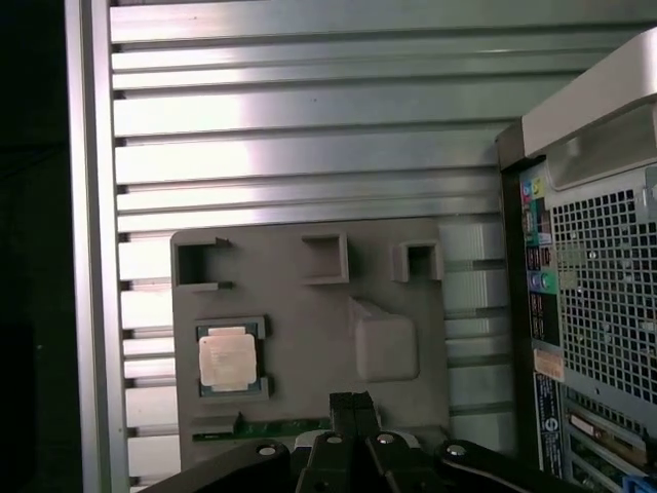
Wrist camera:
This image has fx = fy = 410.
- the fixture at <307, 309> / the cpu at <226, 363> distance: 0.074 m
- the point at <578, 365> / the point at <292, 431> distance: 0.205 m
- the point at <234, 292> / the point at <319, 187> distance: 0.110 m
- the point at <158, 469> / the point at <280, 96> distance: 0.323 m
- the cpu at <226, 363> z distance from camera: 0.311 m
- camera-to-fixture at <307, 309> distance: 0.329 m
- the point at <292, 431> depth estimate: 0.308 m
